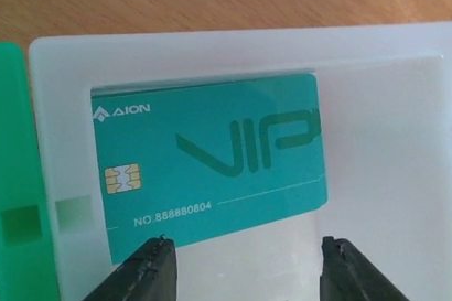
Q1. L/R offset to the teal card from the tips?
A1. 0.017 m to the left.

Q2. Would the hand remain short of the teal card following a 0.02 m forward move along its axis? Write 1 for yes and 0 for no.
A2. 1

